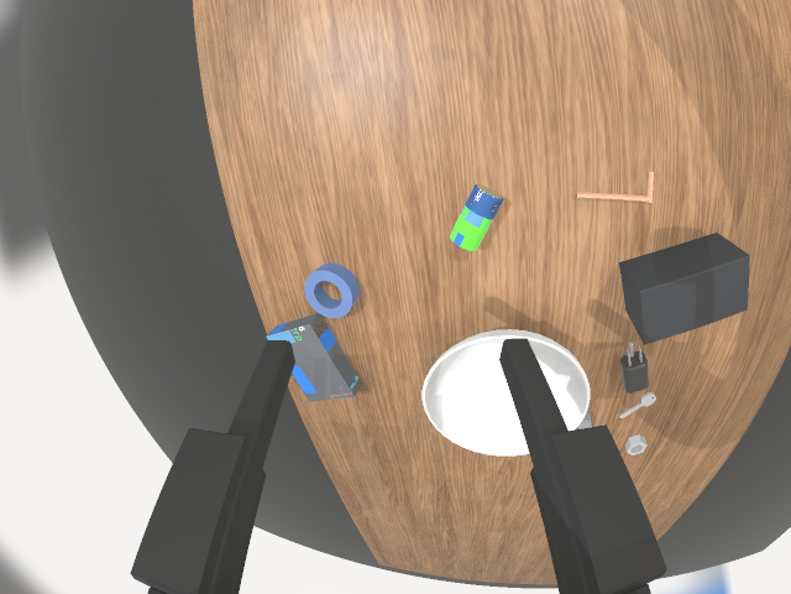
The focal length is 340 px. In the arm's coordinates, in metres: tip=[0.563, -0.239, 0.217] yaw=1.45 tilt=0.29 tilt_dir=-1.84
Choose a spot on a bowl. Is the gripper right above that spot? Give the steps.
Bowl: at (483, 395)
Going straight down, the gripper lands at: (449, 236)
Offset right in the picture: about 0.052 m
Offset up in the picture: about -0.183 m
Picture right, in the arm's axes = (cos(yaw), sin(yaw)) = (cos(1.45), sin(1.45)) = (0.121, 0.993)
Picture up, in the arm's axes = (-sin(yaw), cos(yaw)) = (-0.993, 0.121)
Move = offset right * picture right + offset up * picture up = 0.052 * (0.121, 0.993) + (-0.183) * (-0.993, 0.121) = (0.188, 0.029) m
New position = tip + move = (0.563, -0.239) + (0.188, 0.029) = (0.751, -0.210) m
Length of the move = sqrt(0.188^2 + 0.029^2) = 0.190 m
Lined up (within 0.02 m)? 0.190 >= 0.02, so no
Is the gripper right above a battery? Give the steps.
Battery: at (476, 218)
Going straight down, the gripper lands at: (449, 236)
Offset right in the picture: about 0.022 m
Offset up in the picture: about 0.022 m
Picture right, in the arm's axes = (cos(yaw), sin(yaw)) = (cos(1.45), sin(1.45)) = (0.121, 0.993)
Picture up, in the arm's axes = (-sin(yaw), cos(yaw)) = (-0.993, 0.121)
Move = offset right * picture right + offset up * picture up = 0.022 * (0.121, 0.993) + 0.022 * (-0.993, 0.121) = (-0.019, 0.025) m
New position = tip + move = (0.563, -0.239) + (-0.019, 0.025) = (0.544, -0.214) m
Length of the move = sqrt((-0.019)^2 + 0.025^2) = 0.031 m
Lined up (within 0.02 m)? 0.031 >= 0.02, so no
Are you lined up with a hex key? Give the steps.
Hex key: at (622, 197)
Going straight down, the gripper lands at: (449, 236)
Offset right in the picture: about 0.145 m
Offset up in the picture: about 0.052 m
Picture right, in the arm's axes = (cos(yaw), sin(yaw)) = (cos(1.45), sin(1.45)) = (0.121, 0.993)
Picture up, in the arm's axes = (-sin(yaw), cos(yaw)) = (-0.993, 0.121)
Move = offset right * picture right + offset up * picture up = 0.145 * (0.121, 0.993) + 0.052 * (-0.993, 0.121) = (-0.034, 0.150) m
New position = tip + move = (0.563, -0.239) + (-0.034, 0.150) = (0.529, -0.089) m
Length of the move = sqrt((-0.034)^2 + 0.150^2) = 0.154 m
Lined up (within 0.02 m)? 0.154 >= 0.02, so no
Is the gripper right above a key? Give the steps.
Key: at (644, 400)
Going straight down, the gripper lands at: (449, 236)
Offset right in the picture: about 0.249 m
Offset up in the picture: about -0.163 m
Picture right, in the arm's axes = (cos(yaw), sin(yaw)) = (cos(1.45), sin(1.45)) = (0.121, 0.993)
Picture up, in the arm's axes = (-sin(yaw), cos(yaw)) = (-0.993, 0.121)
Move = offset right * picture right + offset up * picture up = 0.249 * (0.121, 0.993) + (-0.163) * (-0.993, 0.121) = (0.192, 0.228) m
New position = tip + move = (0.563, -0.239) + (0.192, 0.228) = (0.755, -0.011) m
Length of the move = sqrt(0.192^2 + 0.228^2) = 0.298 m
Lined up (within 0.02 m)? 0.298 >= 0.02, so no
